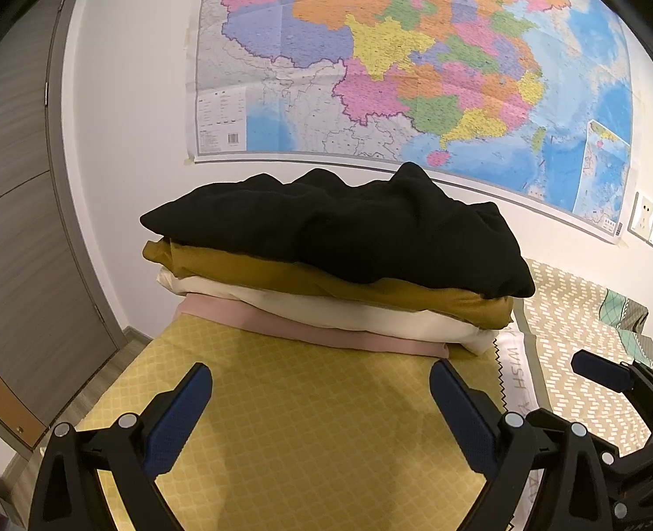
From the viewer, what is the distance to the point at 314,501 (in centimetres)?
13.5

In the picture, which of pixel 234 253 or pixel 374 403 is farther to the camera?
pixel 234 253

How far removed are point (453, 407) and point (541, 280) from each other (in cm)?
45.1

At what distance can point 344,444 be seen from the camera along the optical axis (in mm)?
179

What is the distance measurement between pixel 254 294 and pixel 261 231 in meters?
0.075

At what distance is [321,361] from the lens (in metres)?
0.254

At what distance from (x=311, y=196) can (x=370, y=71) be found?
0.946 feet

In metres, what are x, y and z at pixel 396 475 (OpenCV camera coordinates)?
(0.056, 0.159, 0.154)

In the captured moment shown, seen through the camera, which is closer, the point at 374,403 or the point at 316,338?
the point at 374,403

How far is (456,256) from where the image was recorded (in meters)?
0.206

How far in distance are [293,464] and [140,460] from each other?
15.5cm

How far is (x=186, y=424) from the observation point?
0.076 m

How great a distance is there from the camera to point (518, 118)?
0.293 metres

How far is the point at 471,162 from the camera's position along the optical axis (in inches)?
14.16

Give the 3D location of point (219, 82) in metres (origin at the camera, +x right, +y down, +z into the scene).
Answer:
(-0.207, -0.371, 0.415)

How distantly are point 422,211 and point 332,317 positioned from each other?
12.7cm

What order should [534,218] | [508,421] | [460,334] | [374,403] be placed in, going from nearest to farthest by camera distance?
[508,421], [374,403], [460,334], [534,218]

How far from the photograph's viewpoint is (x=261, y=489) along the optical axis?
5.49 inches

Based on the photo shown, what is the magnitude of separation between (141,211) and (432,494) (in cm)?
89.2

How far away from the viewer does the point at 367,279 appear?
224 millimetres

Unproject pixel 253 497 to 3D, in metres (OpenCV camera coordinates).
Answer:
(-0.052, 0.164, 0.133)

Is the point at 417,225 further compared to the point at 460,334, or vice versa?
the point at 460,334

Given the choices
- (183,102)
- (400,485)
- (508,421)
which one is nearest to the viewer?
(508,421)
